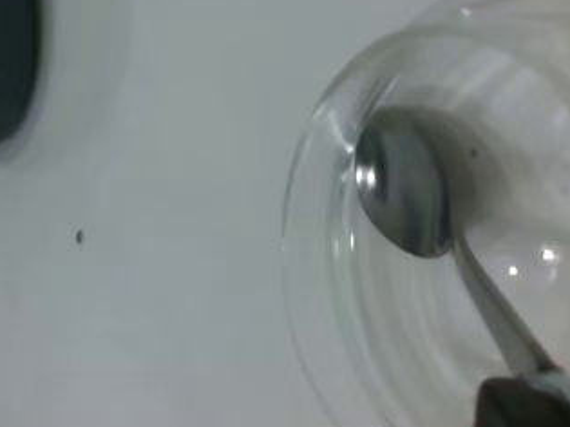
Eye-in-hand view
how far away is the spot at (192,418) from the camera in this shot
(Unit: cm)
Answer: 27.6
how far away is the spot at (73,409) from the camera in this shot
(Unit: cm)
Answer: 32.9
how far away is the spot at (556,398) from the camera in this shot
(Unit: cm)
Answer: 12.3
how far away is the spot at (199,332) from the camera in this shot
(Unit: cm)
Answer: 27.1
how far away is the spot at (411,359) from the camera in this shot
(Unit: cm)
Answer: 21.3
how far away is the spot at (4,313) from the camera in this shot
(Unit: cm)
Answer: 36.8
